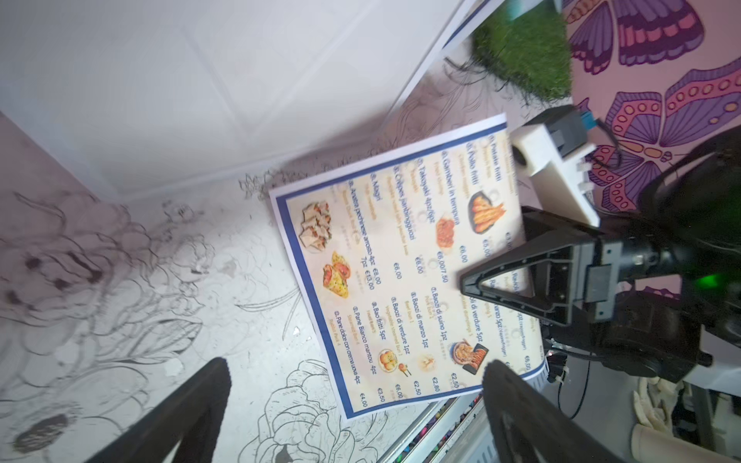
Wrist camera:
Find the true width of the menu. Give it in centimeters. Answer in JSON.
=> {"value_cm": 18.1}
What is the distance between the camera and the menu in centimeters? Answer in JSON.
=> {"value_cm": 20.7}
